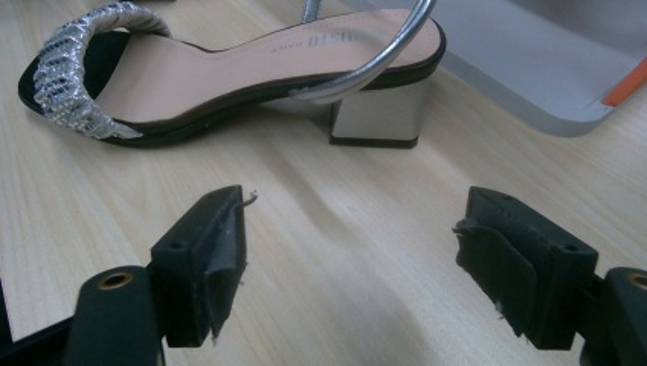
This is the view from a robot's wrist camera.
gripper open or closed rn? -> open
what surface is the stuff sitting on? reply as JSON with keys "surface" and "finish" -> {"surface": "tabletop", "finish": "light wood grain"}
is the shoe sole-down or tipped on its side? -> sole-down
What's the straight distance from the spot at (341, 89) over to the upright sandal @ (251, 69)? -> 0.054 metres
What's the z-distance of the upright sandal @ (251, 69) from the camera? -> 0.171 metres
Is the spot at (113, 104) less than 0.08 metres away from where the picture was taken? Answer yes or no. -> no
